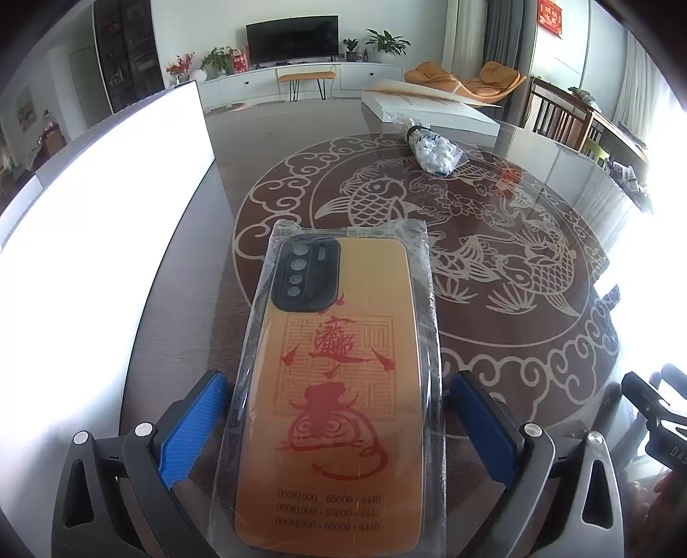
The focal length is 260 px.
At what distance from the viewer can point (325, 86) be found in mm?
2178

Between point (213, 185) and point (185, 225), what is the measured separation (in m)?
0.058

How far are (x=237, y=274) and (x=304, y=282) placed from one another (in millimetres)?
59

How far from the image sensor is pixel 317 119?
0.308 m

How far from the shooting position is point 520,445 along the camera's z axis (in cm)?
5.4

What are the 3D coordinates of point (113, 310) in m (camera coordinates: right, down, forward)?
(-0.125, 0.007, 0.109)

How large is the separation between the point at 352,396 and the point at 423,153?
0.657 ft

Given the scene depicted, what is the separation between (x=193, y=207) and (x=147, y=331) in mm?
118

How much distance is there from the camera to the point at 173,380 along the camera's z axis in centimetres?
11.2

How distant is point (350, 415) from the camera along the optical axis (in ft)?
0.269

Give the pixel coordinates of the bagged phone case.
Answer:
(335, 386)

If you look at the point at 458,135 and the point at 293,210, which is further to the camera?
the point at 458,135

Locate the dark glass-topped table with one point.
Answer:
(537,378)

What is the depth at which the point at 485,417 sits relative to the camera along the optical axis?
0.072 meters

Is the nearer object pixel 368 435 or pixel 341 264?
pixel 368 435

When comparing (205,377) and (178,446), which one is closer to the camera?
(178,446)

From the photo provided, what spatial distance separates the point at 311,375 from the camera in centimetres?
9.1

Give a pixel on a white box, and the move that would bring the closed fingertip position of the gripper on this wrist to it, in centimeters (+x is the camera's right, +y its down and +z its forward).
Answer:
[430, 107], offset (13.7, -31.4, 16.8)

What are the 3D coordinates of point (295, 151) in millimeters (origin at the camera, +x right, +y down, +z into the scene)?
(-43, -151, 243)

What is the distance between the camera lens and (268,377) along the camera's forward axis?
0.091 m
